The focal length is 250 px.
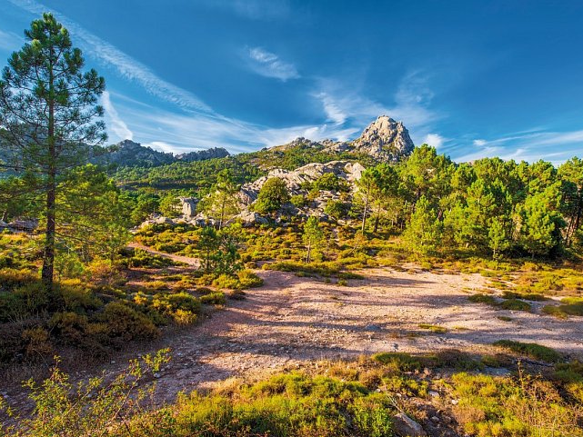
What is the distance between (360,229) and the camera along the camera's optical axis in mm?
53062

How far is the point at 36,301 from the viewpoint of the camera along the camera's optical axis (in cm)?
1135

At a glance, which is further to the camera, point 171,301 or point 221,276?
point 221,276

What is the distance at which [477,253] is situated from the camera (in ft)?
119

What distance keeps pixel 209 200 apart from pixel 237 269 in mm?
19916

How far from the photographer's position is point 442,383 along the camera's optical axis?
8008mm

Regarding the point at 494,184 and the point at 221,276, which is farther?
the point at 494,184

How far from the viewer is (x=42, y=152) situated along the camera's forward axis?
38.1 ft

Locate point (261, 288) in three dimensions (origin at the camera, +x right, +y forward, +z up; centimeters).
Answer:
(-238, 2070, -569)

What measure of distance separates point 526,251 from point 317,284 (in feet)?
116

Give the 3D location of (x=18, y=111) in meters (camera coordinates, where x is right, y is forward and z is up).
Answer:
(-11.81, 11.57, 4.65)

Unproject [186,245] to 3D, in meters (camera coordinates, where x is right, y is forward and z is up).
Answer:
(-15.68, 39.09, -4.15)

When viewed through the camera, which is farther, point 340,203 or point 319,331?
point 340,203

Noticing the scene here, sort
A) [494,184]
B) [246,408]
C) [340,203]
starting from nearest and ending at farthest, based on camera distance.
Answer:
1. [246,408]
2. [494,184]
3. [340,203]

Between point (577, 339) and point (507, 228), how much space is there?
2602 centimetres

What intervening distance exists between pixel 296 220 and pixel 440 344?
164 ft

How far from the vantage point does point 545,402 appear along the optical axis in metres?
6.64

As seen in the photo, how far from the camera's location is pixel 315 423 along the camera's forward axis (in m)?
5.63

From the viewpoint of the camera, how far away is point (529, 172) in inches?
1943

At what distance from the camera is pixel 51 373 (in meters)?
8.36

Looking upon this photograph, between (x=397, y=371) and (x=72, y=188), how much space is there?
1584 cm

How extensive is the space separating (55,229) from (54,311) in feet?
12.9

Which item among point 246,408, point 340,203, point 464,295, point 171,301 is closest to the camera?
point 246,408
